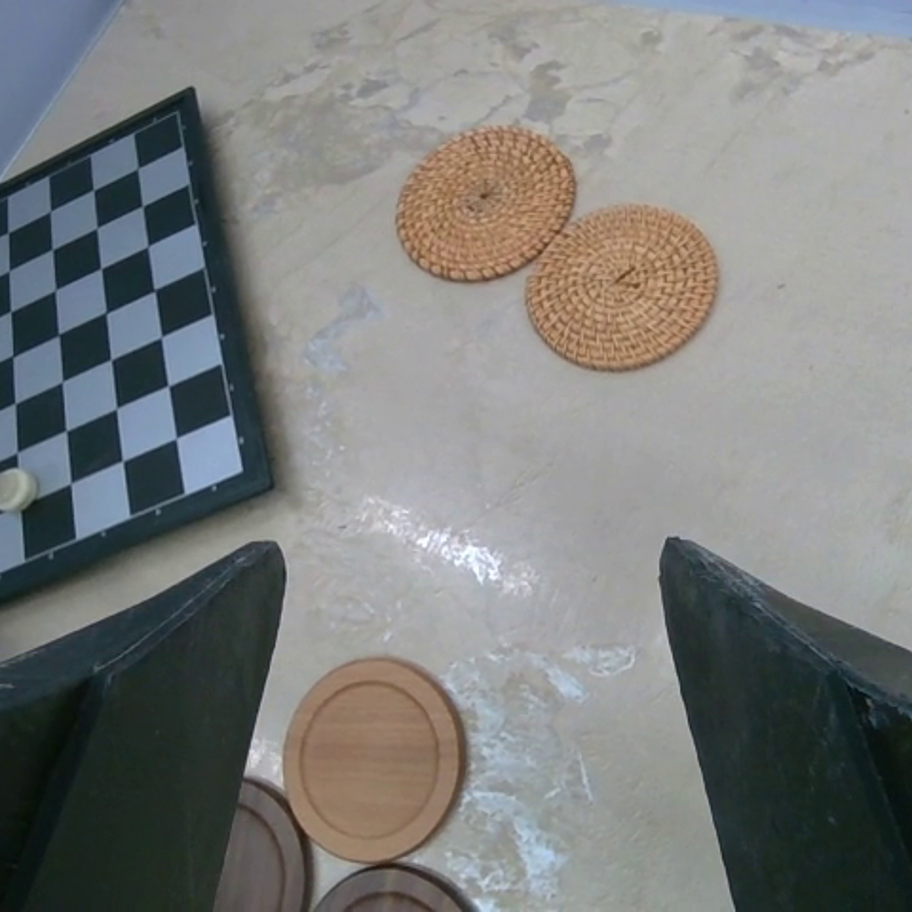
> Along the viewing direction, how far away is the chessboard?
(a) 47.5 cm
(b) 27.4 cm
a
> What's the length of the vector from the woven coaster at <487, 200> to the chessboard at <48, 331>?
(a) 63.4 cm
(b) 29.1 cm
b
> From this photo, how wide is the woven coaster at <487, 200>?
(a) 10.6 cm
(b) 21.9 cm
a
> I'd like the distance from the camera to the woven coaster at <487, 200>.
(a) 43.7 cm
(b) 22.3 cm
a
